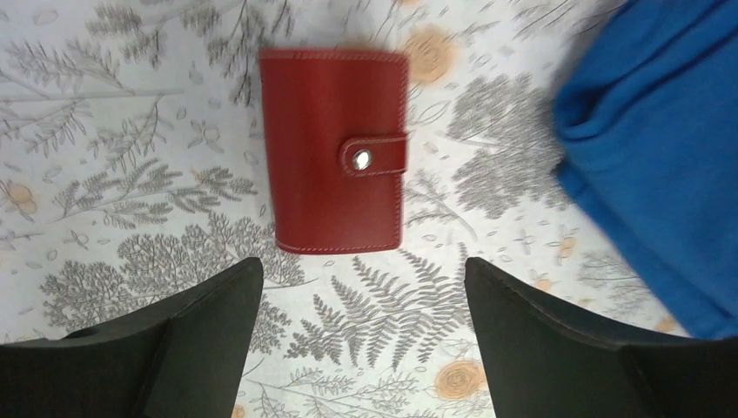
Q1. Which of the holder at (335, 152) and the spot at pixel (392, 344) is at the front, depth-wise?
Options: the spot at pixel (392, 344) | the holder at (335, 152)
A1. the holder at (335, 152)

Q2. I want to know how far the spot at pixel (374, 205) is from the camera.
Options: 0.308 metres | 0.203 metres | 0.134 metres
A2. 0.203 metres

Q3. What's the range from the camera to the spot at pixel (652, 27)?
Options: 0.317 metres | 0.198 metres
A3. 0.198 metres

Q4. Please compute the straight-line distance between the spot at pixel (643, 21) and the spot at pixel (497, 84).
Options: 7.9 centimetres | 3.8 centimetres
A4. 7.9 centimetres

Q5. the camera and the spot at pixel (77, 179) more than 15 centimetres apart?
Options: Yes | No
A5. Yes

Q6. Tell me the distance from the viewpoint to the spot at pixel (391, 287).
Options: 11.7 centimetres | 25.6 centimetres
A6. 25.6 centimetres

